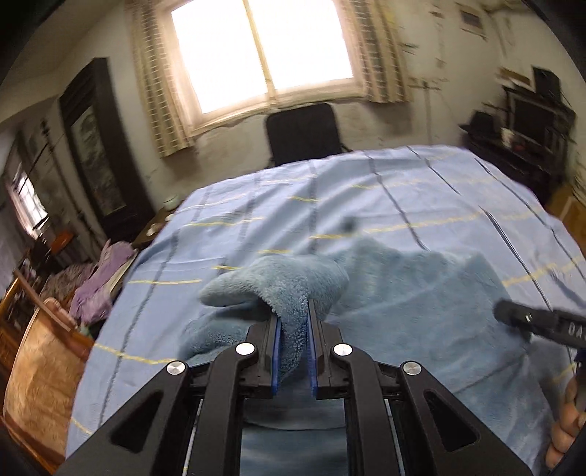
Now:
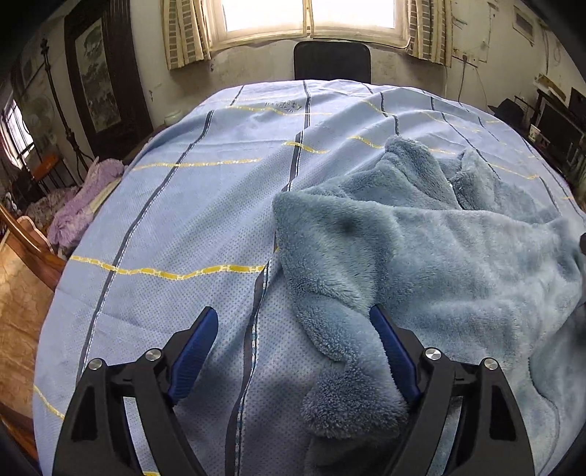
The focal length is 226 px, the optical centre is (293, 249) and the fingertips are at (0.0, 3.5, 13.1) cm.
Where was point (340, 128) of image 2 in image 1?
[260, 239]
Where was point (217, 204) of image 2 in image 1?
[174, 318]
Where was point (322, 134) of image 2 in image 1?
[243, 251]
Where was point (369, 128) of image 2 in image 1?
[284, 232]
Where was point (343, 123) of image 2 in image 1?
[264, 233]
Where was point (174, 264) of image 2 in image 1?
[152, 355]
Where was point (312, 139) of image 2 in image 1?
[235, 258]
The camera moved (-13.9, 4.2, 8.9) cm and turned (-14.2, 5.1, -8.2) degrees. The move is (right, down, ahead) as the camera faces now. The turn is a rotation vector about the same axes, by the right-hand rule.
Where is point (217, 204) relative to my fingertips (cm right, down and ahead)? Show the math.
In image 1: (174, 318)
Lens distortion: too large to triangulate
Estimated depth ≈ 19.2 cm
Right of the camera ≈ -6.9 cm
Down from the camera ≈ -4.0 cm
From the fingertips = (right, down, depth) − fingertips = (-6.9, -4.0, 19.2) − (0.0, 3.5, 13.1) = (-6.9, -7.5, 6.1) cm
Between the fingers? no
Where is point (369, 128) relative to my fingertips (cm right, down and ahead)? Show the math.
In image 1: (284, 232)
Lens distortion: too large to triangulate
Estimated depth ≈ 25.0 cm
Right of the camera ≈ 9.7 cm
Down from the camera ≈ -15.6 cm
From the fingertips = (right, down, depth) − fingertips = (9.7, -15.6, 25.0) − (0.0, 3.5, 13.1) = (9.7, -19.1, 11.9) cm
Between the fingers? no
